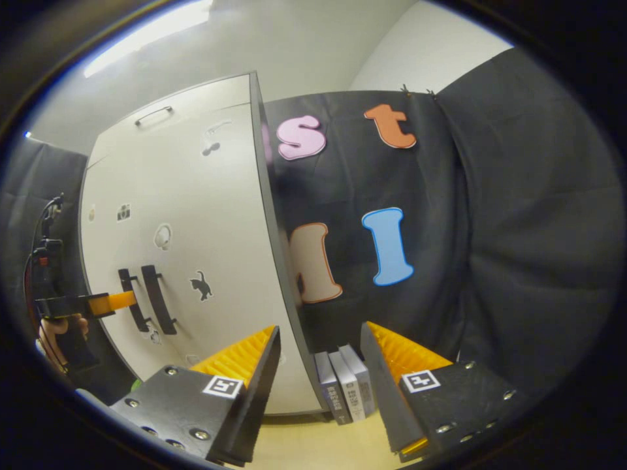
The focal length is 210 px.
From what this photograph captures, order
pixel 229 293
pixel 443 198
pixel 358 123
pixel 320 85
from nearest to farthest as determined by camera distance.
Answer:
pixel 229 293
pixel 443 198
pixel 358 123
pixel 320 85

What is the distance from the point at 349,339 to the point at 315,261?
0.378 metres

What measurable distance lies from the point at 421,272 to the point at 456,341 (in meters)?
0.483

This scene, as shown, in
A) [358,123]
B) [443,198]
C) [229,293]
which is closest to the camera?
[229,293]

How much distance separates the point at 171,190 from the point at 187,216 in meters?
0.080

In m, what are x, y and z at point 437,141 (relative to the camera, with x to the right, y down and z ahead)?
(0.495, -0.432, 0.654)

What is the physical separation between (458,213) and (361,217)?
1.218ft

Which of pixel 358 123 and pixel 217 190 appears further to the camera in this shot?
pixel 358 123

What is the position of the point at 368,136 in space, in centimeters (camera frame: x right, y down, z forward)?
(21.5, -44.5, 72.7)

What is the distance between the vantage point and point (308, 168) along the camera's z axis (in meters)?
0.753

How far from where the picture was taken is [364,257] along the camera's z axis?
70.6 centimetres

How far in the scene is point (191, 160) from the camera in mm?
349

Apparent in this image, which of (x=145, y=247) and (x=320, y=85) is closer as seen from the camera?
(x=145, y=247)

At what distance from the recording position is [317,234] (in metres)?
0.728

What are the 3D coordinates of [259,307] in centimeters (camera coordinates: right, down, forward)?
(-9.4, 14.2, 33.4)

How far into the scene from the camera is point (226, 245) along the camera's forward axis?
13.37 inches

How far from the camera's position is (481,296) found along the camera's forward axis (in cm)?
58.7

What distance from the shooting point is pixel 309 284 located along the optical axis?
28.24 inches

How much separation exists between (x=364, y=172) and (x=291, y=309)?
23.55 inches

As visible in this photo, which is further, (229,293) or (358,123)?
(358,123)

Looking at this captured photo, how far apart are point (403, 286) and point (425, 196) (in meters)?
0.371

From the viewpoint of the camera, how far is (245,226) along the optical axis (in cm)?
34.2

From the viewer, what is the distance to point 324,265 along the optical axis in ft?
2.364
